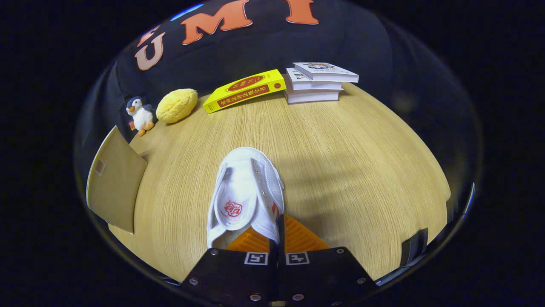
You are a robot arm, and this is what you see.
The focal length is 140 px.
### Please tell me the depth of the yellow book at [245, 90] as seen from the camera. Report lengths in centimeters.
34.2 centimeters

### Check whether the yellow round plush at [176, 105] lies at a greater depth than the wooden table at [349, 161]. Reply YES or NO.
YES

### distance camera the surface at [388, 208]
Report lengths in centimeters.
14.9 centimeters

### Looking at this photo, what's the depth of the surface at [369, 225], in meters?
0.140 meters

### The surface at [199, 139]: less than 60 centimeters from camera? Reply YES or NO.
YES

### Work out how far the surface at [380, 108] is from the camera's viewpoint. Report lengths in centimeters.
31.8 centimeters

